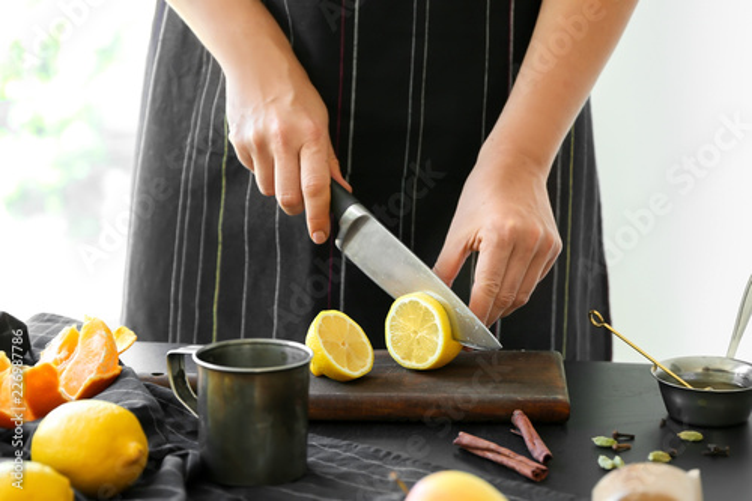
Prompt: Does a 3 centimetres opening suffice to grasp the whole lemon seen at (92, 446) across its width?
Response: Nope.

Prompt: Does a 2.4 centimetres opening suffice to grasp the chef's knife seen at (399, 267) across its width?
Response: Nope.

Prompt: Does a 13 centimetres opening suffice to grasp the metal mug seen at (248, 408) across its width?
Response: Yep.

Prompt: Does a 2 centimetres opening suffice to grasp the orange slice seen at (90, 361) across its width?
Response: Nope.

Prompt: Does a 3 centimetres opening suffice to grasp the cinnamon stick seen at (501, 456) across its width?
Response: Yep.

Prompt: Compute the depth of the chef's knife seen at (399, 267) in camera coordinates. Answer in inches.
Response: ~46.9 inches.

